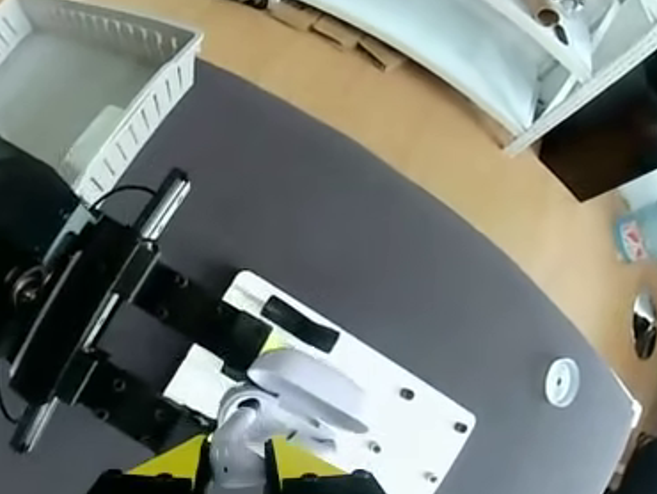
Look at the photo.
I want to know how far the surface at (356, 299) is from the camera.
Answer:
35.9 cm.
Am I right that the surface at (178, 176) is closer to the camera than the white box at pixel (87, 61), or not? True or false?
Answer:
True.
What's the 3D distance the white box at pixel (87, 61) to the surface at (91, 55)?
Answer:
1.0 cm.
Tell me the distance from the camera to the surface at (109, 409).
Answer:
10.9 cm.
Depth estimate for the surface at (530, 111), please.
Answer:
134.1 cm.
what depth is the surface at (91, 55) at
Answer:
36.6 cm.
